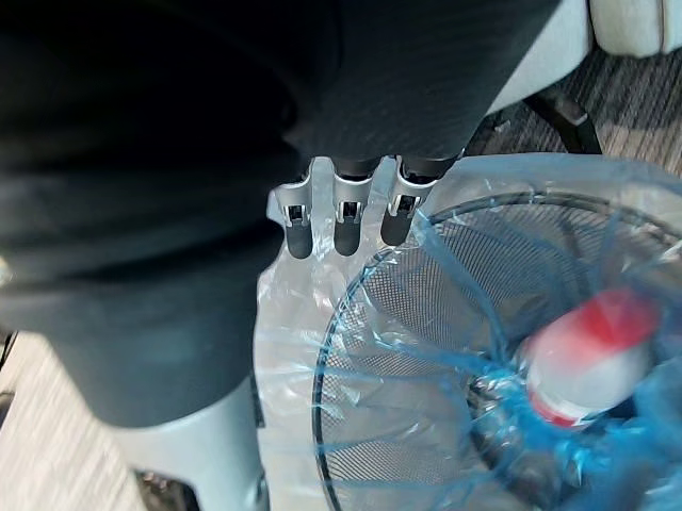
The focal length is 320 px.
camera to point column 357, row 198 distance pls About 5.9 inches
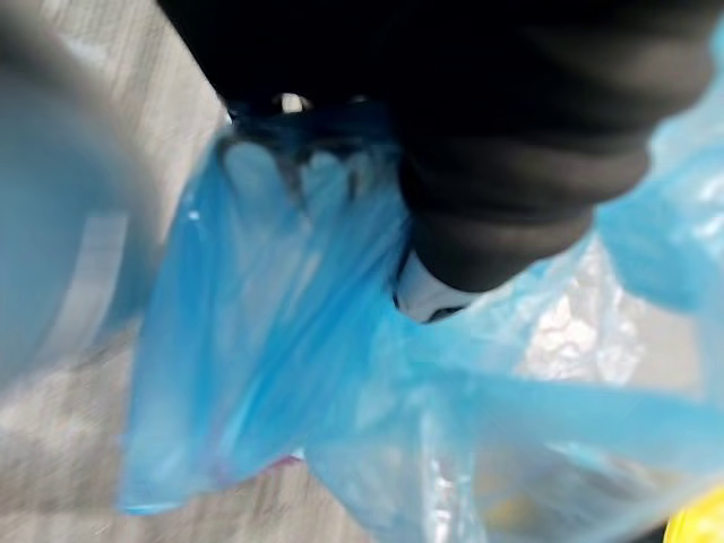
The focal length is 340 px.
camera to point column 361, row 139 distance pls About 3.0 inches
